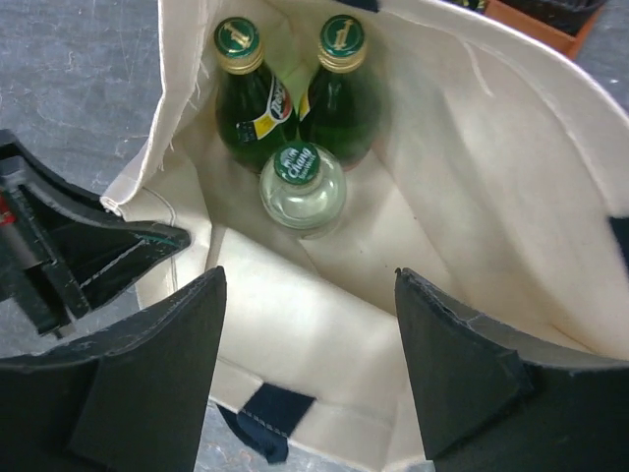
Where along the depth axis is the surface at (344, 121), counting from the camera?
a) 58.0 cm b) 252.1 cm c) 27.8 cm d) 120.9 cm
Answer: c)
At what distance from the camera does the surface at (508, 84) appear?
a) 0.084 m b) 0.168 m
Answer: b)
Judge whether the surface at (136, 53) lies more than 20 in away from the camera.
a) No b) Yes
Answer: a)
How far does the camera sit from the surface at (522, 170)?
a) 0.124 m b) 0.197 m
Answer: b)
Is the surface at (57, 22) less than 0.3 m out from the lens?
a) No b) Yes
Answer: a)
